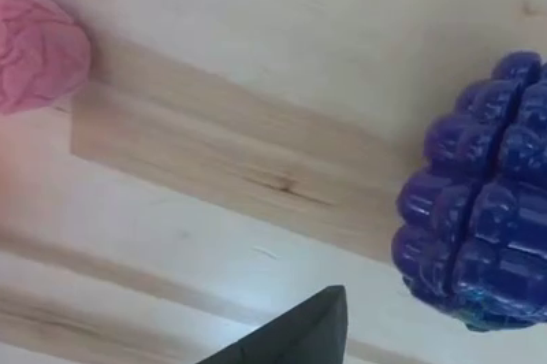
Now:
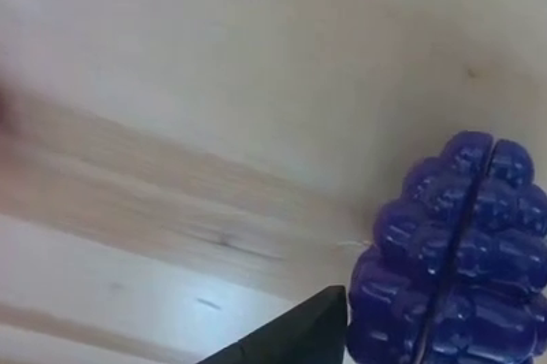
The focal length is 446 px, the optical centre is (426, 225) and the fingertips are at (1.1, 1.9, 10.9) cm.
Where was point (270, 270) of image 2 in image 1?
[325, 217]
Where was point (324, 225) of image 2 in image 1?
[377, 168]
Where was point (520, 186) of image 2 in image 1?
out of view
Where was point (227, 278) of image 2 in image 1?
[287, 226]
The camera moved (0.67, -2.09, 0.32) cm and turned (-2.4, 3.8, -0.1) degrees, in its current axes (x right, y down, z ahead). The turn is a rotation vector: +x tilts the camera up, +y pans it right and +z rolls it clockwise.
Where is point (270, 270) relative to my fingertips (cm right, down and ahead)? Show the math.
Same point in image 1: (325, 217)
Lens distortion: small
Without the rotation = (325, 217) rotated by (2.4, -3.8, 0.1) degrees = (293, 198)
Parallax in y = 198 - 270 = -72 px
Pixels from centre = 198 - 225 = -27 px
Depth = (focal length * move down - pixels from centre * move ahead) / parallax = (446 * (-2.09) - (-27) * 0.32) / (-72) = (-932.14 - (-8.64)) / (-72) = -923.5 / (-72) = 12.8 cm
Right of the camera = (x - centre x) * depth / focal length = (270 - 426) * 12.8 / 446 = -4.5 cm
Down from the camera = (y - centre y) * depth / focal length = (270 - 225) * 12.8 / 446 = 1.3 cm
Offset = (right, down, depth) - fingertips = (-4.5, 1.3, 12.8) - (1.1, 1.9, 10.9) = (-5.6, -0.6, 1.9) cm
Between the fingers? no
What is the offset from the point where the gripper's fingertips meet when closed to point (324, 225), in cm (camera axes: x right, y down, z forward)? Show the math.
Same point in image 1: (377, 168)
Lens distortion: small
Without the rotation = (377, 168) rotated by (2.4, -3.8, 0.1) degrees = (347, 148)
Parallax in y = 148 - 225 = -77 px
Pixels from centre = 148 - 225 = -77 px
Depth = (focal length * move down - pixels from centre * move ahead) / parallax = (446 * (-2.09) - (-77) * 0.32) / (-77) = (-932.14 - (-24.64)) / (-77) = -907.5 / (-77) = 11.8 cm
Right of the camera = (x - centre x) * depth / focal length = (324 - 426) * 11.8 / 446 = -2.7 cm
Down from the camera = (y - centre y) * depth / focal length = (225 - 225) * 11.8 / 446 = 0.0 cm
Offset = (right, down, depth) - fingertips = (-2.7, 0.0, 11.8) - (1.1, 1.9, 10.9) = (-3.8, -1.9, 0.9) cm
Between the fingers? maybe
